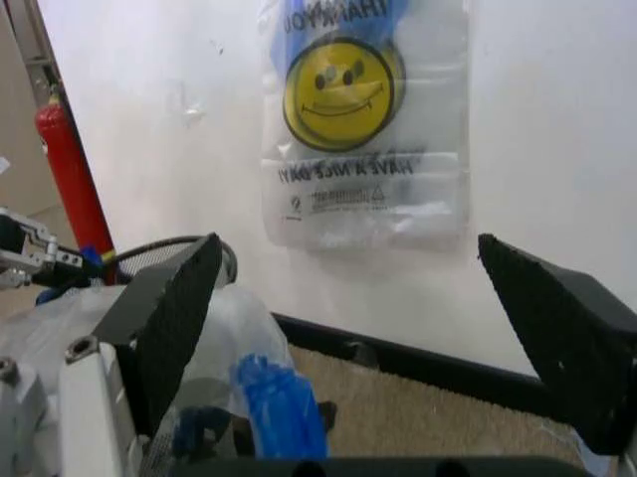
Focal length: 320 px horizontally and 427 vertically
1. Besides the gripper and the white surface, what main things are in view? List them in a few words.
plastic bag, red cylinder, clear plastic liner, bright blue plastic
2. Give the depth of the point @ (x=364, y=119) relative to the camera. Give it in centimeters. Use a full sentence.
From where the picture was taken, the point @ (x=364, y=119) is about 44.9 cm away.
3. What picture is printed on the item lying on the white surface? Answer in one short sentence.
It has a yellow smiley face printed on it.
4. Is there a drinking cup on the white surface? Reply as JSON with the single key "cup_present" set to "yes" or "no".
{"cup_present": "no"}
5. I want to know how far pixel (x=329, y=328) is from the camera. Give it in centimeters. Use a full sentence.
The estimated depth of pixel (x=329, y=328) from the camera is 64.2 cm.
